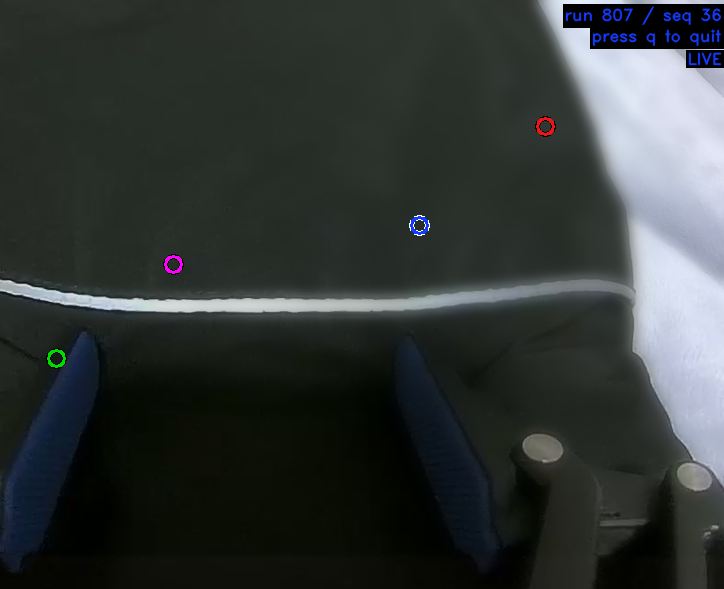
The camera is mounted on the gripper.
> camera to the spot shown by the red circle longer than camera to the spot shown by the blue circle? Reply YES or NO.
YES
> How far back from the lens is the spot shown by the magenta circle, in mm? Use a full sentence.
The estimated depth of the spot shown by the magenta circle from the camera is 97 millimeters.
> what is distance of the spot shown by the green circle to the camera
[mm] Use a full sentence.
Looking through the camera, the spot shown by the green circle is about 80 millimeters away.
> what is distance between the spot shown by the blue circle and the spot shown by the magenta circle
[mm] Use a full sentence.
Between the spot shown by the blue circle and the spot shown by the magenta circle, the distance is 48 millimeters.
